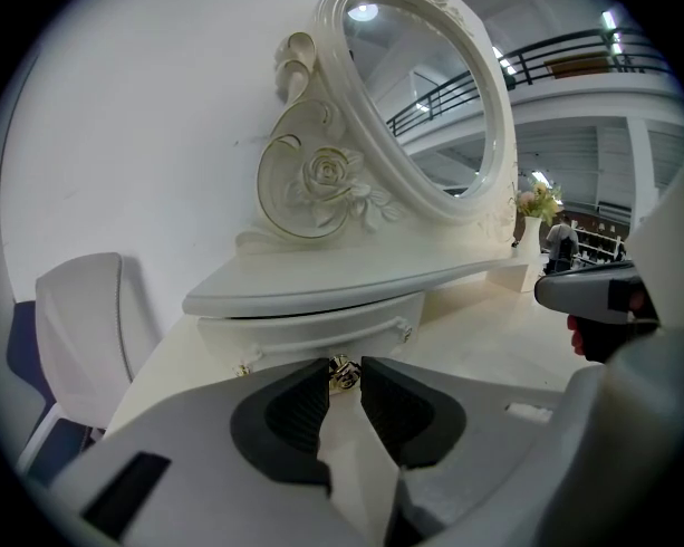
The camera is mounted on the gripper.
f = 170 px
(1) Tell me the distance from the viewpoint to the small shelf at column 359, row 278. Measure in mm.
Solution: 119 mm
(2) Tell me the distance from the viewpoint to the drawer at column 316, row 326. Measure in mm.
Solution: 105 mm
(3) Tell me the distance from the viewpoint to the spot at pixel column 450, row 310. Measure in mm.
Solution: 249 mm
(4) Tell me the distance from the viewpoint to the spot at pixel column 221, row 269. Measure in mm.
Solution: 147 mm
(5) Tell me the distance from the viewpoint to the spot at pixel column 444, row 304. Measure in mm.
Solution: 269 mm
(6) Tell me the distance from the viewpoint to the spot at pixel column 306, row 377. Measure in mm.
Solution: 76 mm
